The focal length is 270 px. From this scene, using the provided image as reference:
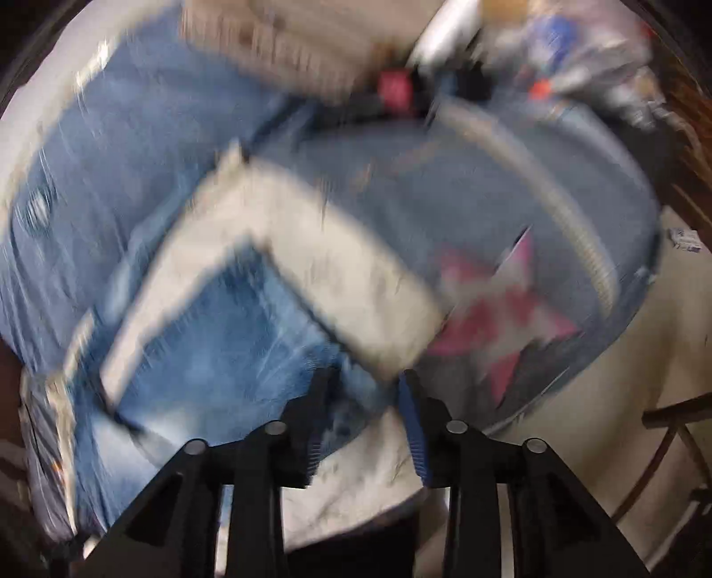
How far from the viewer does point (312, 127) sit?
319 millimetres

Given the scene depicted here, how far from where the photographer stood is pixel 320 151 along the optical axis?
264 millimetres

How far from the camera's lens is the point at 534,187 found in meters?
0.179

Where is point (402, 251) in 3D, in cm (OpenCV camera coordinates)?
(2.9, -3.5, 18.3)

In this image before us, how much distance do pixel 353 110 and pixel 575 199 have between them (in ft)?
0.973

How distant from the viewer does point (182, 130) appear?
0.349 m

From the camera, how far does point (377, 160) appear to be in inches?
9.08

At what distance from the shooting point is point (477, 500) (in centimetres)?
4.8

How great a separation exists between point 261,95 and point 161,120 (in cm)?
20.2

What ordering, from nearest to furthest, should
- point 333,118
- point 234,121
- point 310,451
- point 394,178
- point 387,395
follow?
1. point 310,451
2. point 387,395
3. point 394,178
4. point 333,118
5. point 234,121

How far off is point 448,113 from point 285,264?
24.5 centimetres

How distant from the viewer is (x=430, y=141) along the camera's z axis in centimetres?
22.9

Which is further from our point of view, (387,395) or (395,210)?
(395,210)

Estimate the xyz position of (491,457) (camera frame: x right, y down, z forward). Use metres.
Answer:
(0.037, 0.044, 0.062)

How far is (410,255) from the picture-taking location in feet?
0.595

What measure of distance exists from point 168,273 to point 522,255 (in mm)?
355

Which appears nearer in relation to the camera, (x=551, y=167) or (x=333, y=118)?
(x=551, y=167)

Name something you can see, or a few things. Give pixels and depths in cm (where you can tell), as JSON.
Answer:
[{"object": "pink star", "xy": [490, 320]}, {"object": "jeans", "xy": [231, 337]}, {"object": "cream blanket", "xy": [311, 249], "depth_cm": 19.8}]
